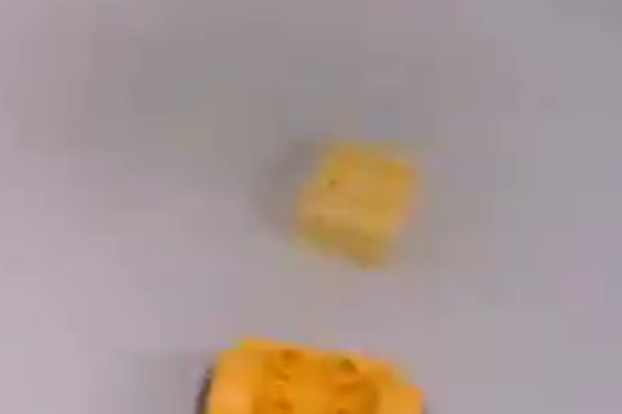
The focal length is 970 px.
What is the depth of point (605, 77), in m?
0.392
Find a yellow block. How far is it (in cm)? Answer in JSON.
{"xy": [361, 200], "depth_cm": 31.7}
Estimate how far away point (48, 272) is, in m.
0.318
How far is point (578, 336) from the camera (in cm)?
30.2
